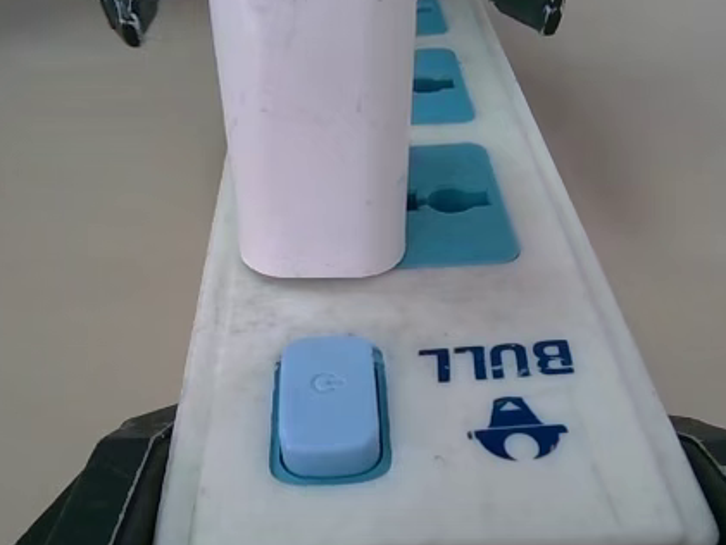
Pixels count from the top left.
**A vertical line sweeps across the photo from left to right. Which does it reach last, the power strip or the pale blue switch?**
the power strip

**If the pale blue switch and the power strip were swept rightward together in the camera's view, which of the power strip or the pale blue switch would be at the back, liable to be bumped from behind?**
the pale blue switch

